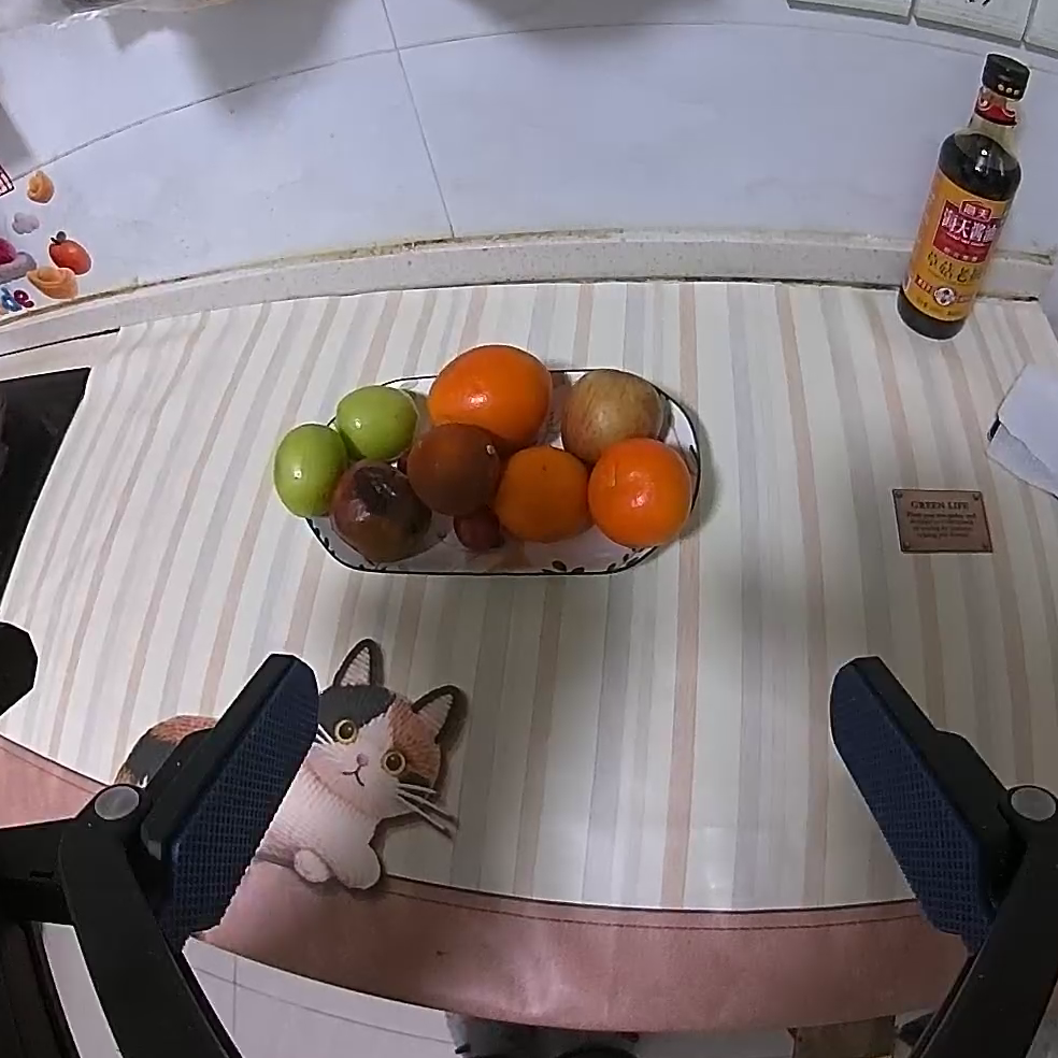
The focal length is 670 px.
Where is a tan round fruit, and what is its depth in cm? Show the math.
Position in the image: (609, 409)
Opposite edges: (561, 429), (658, 391)
Apparent size = sqrt((658 - 561)**2 + (429 - 391)**2) = 104 px
Real size ~ 6.7 cm
Depth = focal length * real size / apparent size = 670 * 6.7 / 104 = 43.2 cm
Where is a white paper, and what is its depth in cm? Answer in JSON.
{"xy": [1051, 438], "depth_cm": 41.3}
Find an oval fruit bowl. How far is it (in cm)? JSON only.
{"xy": [590, 554], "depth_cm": 41.8}
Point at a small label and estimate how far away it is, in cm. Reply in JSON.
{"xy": [938, 519], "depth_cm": 42.0}
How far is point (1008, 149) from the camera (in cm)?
35.4
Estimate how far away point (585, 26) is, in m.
0.37
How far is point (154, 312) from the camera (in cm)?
61.5
